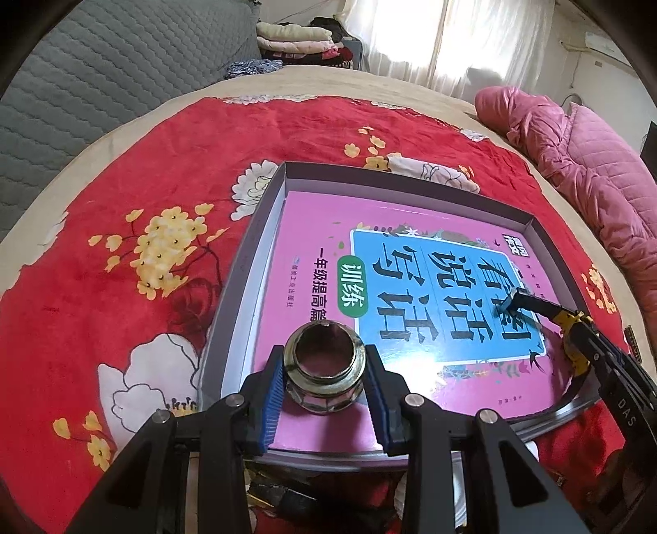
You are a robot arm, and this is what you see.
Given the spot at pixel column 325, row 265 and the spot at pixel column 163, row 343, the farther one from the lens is the spot at pixel column 325, row 265.
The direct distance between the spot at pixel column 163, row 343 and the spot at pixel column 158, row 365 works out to 0.015 metres.
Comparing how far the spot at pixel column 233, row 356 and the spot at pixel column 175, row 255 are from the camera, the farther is the spot at pixel column 175, row 255.
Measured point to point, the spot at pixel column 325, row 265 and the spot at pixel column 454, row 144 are 0.438 metres apart.
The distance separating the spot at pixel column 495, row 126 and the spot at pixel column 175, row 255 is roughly 1.107 metres.
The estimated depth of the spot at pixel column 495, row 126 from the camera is 0.669 metres.
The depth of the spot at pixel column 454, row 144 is 0.400 metres.
